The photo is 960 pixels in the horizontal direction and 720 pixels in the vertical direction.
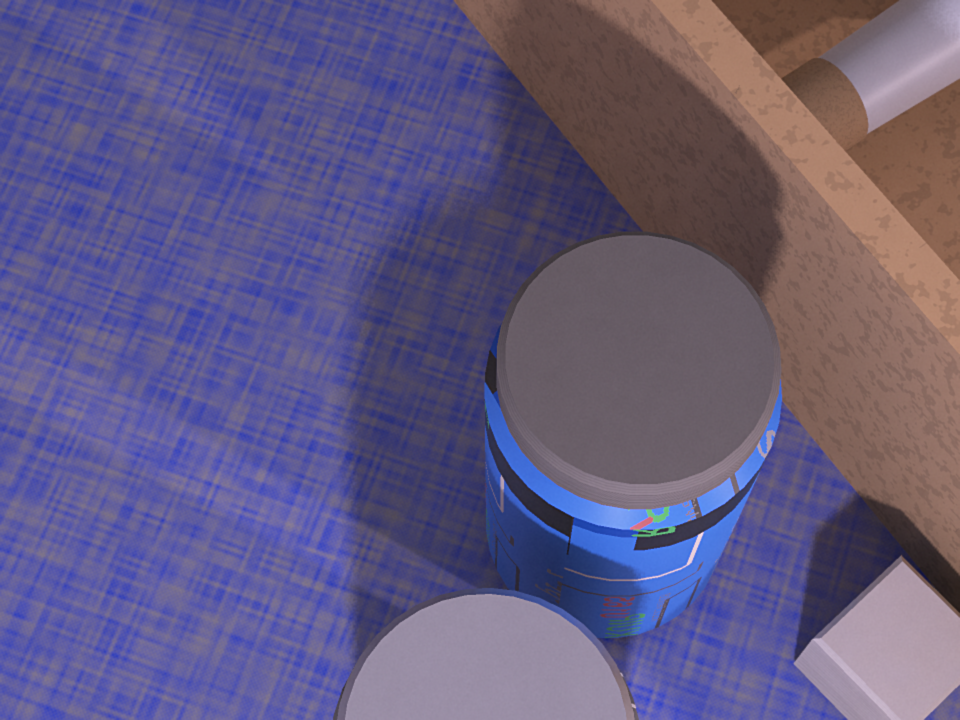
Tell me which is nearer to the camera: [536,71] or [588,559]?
[588,559]

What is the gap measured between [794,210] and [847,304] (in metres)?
0.03

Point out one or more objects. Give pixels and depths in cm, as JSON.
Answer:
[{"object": "jar", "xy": [626, 426], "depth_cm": 39.9}]

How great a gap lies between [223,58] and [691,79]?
7.70 inches

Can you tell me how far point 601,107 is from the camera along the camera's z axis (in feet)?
1.78

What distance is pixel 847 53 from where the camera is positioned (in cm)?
53.6

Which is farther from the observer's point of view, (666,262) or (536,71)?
(536,71)

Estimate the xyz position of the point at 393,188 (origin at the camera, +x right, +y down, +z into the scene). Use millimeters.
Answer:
(-29, -57, 580)

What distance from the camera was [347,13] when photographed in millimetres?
606

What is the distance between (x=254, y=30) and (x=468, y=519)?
0.630ft

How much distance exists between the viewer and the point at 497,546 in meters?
0.50

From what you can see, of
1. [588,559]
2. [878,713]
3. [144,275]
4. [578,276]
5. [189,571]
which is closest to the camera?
[578,276]

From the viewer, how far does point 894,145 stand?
0.58 m

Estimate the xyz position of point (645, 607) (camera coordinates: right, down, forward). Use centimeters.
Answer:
(4.6, 6.9, 48.6)

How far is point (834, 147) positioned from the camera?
1.473 ft

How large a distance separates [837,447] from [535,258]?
116mm

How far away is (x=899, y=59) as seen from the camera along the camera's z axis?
534mm

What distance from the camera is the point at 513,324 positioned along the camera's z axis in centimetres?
40.9
